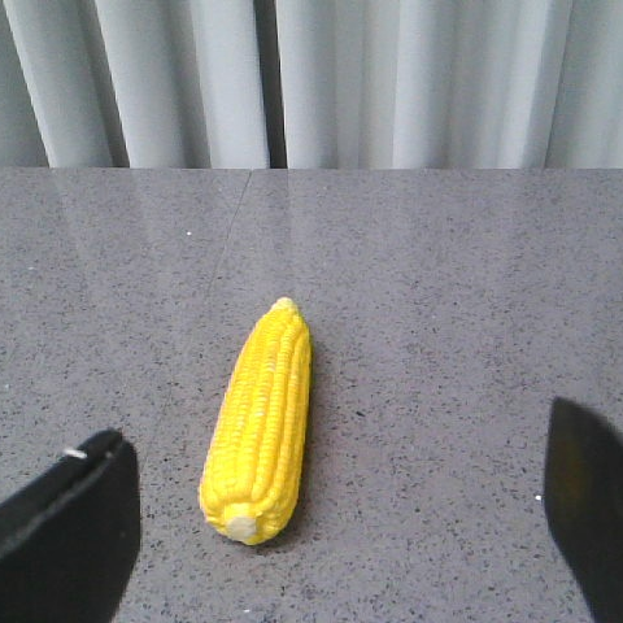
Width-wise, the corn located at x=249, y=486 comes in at 0.047 m.
